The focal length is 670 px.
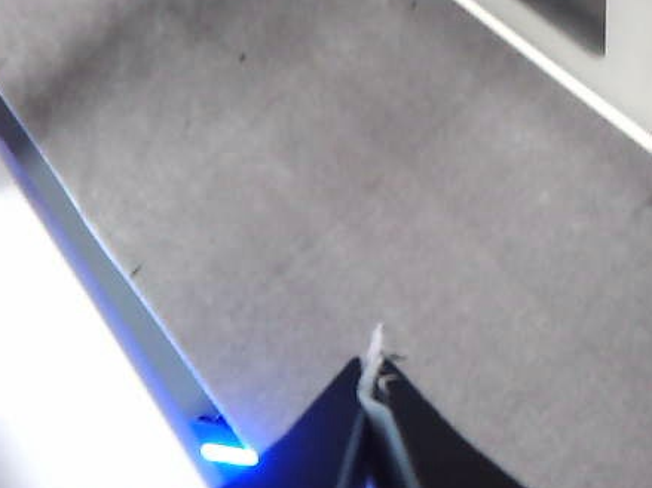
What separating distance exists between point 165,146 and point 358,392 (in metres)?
0.382

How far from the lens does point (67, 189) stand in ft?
1.587

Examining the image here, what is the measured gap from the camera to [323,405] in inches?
4.18

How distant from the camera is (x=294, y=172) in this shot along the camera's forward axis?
0.424 metres

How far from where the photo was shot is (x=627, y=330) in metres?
0.333

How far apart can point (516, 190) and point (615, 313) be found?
8.6 centimetres

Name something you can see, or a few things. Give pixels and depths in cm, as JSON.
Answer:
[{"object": "table", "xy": [330, 159], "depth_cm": 41.8}]

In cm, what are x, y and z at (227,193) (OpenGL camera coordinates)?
(-6.3, 3.3, -43.7)

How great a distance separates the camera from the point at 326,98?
430mm

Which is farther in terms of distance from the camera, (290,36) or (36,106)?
(36,106)

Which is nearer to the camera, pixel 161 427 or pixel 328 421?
pixel 328 421

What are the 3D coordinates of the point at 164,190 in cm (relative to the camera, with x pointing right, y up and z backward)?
(-10.7, 3.6, -45.5)

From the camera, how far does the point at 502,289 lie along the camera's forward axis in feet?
1.183

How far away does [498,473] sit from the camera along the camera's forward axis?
0.284ft

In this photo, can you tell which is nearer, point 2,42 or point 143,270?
point 143,270

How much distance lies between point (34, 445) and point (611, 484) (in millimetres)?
343

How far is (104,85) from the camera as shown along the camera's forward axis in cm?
49.8

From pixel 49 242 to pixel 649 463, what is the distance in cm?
39.7
